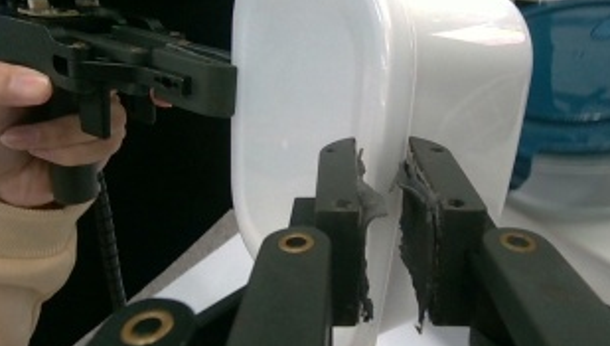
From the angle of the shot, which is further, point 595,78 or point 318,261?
point 595,78

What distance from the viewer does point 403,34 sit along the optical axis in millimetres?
96

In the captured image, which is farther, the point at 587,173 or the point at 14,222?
the point at 14,222

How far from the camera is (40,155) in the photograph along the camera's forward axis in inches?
9.55

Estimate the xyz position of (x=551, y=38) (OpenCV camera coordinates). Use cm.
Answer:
(14.9, -8.1, 24.2)

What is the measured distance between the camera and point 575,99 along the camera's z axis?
0.657 feet

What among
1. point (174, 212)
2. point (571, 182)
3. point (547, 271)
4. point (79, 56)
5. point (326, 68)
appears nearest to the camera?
point (547, 271)

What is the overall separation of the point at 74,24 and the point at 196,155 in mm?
1103

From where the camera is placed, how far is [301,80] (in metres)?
0.16

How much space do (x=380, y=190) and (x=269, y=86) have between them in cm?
8.8

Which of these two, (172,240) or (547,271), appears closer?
(547,271)

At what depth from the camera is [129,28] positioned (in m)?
0.22

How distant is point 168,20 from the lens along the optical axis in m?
1.09

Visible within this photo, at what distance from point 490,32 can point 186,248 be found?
139.0cm

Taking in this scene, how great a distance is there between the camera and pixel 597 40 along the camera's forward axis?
0.22 m

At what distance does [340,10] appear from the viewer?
11.5cm

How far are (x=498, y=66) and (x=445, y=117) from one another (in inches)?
1.15

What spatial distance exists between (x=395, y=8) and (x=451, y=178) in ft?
0.14

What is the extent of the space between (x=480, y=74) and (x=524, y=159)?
0.09 meters

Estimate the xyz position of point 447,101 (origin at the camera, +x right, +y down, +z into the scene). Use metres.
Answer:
(0.043, -0.021, 0.125)

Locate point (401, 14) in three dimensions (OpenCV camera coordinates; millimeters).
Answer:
(23, -37, 96)

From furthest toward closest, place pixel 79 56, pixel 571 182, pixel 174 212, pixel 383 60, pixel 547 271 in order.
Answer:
pixel 174 212, pixel 571 182, pixel 79 56, pixel 383 60, pixel 547 271

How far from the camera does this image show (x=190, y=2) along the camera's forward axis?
43.32 inches
